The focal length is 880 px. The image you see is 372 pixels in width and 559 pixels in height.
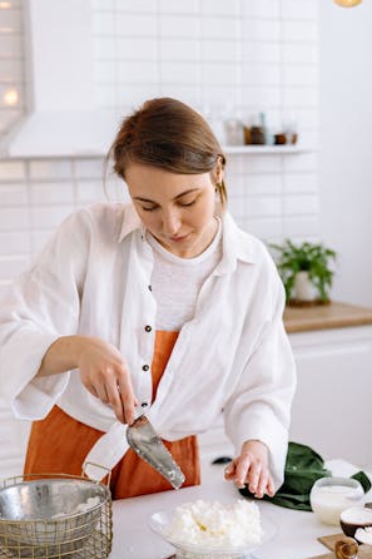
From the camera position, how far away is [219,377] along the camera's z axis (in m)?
1.97

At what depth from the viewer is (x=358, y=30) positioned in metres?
4.46

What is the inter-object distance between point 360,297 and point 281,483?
2.83 metres

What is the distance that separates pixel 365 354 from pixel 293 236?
77 centimetres

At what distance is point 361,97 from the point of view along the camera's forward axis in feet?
14.8

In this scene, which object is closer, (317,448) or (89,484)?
(89,484)

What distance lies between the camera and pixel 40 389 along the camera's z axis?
180 cm

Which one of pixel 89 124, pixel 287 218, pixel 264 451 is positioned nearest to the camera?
pixel 264 451

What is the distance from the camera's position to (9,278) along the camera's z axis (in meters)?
3.87

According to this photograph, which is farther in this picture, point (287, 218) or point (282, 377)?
point (287, 218)

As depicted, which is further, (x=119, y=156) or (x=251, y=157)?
(x=251, y=157)

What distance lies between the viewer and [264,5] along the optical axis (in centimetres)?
414

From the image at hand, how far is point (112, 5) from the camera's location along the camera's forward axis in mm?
3863

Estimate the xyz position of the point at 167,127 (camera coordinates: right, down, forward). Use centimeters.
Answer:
(-4, -31, 178)

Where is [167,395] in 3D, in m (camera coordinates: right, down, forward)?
(-0.04, 0.26, 1.95)

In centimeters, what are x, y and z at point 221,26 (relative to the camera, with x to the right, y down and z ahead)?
(16, -116, 408)

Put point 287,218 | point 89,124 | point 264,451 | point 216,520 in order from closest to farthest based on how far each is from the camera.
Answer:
point 216,520 < point 264,451 < point 89,124 < point 287,218

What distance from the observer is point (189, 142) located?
1.77 m

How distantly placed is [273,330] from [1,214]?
2103mm

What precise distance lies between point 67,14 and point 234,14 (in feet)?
2.87

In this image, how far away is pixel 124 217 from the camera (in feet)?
6.46

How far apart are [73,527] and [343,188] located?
10.7 ft

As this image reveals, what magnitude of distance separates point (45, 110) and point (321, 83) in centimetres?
152
